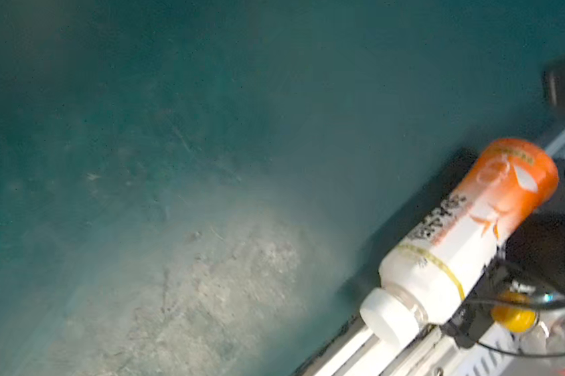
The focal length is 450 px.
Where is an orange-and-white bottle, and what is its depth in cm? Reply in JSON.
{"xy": [434, 266], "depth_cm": 33.1}
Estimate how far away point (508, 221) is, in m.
0.351
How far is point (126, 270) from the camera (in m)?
0.294
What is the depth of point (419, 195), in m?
0.383
